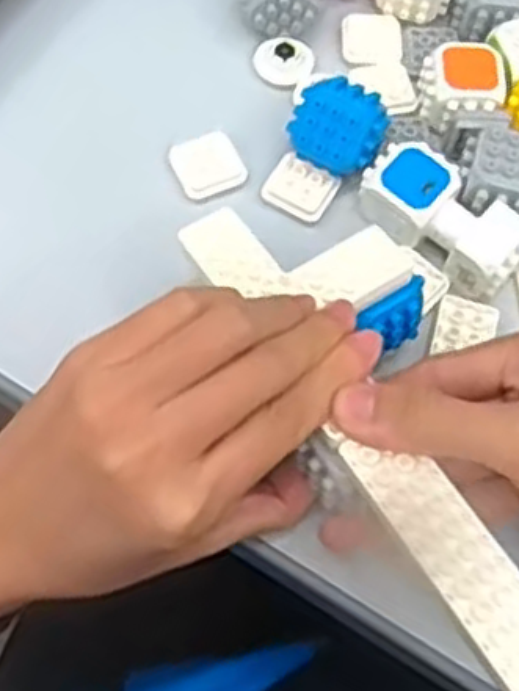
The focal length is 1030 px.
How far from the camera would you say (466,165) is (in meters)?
0.419

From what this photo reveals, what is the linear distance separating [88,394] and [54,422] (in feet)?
0.056

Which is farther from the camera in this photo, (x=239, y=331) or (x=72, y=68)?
(x=72, y=68)

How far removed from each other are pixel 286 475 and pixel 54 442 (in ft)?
0.284

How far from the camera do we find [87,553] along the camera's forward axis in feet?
1.065

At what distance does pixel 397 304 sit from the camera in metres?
0.379

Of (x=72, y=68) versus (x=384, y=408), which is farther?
(x=72, y=68)

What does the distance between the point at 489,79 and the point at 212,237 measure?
0.149 m

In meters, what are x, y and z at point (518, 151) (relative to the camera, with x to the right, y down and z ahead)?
(0.106, -0.079, 0.417)

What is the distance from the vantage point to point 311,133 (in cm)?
42.3

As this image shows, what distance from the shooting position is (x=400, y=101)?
0.455m

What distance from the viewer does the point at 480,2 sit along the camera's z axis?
0.454 m

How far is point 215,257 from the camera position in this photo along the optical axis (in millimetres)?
382

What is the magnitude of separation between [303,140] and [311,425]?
0.146m

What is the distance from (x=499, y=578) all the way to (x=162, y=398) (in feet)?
0.370

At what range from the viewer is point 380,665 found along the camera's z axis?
0.515 metres

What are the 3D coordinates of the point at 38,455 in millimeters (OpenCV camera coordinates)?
(-68, 33, 326)

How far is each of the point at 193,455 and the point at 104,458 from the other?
2.8 centimetres

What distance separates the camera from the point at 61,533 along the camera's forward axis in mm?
323

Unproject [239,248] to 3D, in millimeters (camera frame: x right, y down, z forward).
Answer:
(-8, -36, 383)

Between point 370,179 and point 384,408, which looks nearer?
point 384,408
